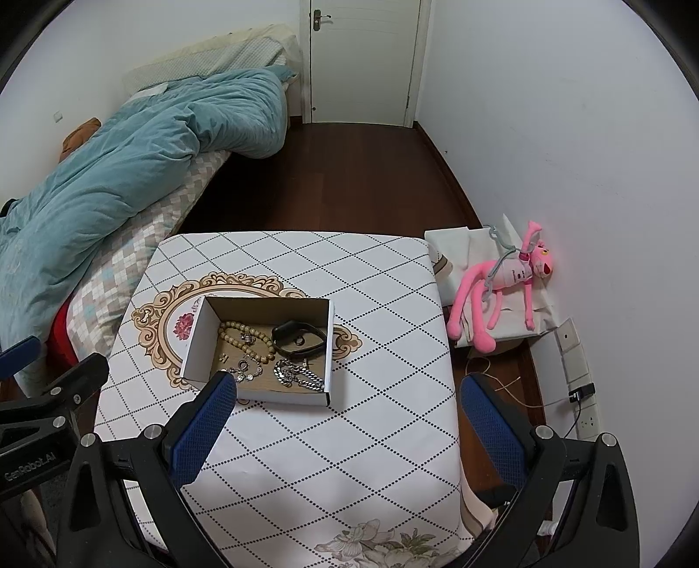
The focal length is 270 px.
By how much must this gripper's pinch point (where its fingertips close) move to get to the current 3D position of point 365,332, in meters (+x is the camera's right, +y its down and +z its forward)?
(0.025, 0.015, 0.260)

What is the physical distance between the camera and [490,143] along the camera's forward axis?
0.901 m

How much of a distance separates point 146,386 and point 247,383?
177 millimetres

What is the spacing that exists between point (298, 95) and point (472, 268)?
76.68 inches

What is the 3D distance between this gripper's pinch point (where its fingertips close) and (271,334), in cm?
24.3

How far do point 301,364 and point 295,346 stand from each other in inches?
1.10

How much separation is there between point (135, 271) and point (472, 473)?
40.83 inches

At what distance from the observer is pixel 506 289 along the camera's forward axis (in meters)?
0.750

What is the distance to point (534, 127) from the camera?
0.601 meters

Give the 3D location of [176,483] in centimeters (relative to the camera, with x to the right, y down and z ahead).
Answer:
(-5.0, 5.4, 5.2)

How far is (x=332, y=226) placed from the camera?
1176mm

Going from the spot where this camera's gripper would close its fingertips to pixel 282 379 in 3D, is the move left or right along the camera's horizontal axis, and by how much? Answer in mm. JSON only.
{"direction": "left", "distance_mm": 88}

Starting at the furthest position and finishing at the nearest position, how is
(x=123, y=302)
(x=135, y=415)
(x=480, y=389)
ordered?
(x=123, y=302) → (x=135, y=415) → (x=480, y=389)

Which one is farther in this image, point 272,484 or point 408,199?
point 408,199

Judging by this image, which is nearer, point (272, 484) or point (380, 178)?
point (272, 484)

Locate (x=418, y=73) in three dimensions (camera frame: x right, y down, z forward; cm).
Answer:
(55.1, -174.6, 151.3)

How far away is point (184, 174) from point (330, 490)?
780mm

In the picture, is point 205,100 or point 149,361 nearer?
point 149,361

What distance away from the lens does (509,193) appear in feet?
2.751

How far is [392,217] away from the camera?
48.50 inches

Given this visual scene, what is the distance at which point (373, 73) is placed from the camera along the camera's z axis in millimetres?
1541

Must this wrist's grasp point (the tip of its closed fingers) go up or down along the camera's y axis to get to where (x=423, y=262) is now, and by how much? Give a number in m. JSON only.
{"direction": "up", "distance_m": 0.099}

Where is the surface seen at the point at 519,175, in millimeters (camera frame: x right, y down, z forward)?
(618, -437, 753)

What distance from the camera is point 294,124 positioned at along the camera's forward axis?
190.9 centimetres

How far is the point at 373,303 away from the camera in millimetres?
417

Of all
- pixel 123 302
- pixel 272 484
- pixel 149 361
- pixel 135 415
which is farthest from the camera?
pixel 123 302

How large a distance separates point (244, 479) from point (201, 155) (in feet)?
2.924
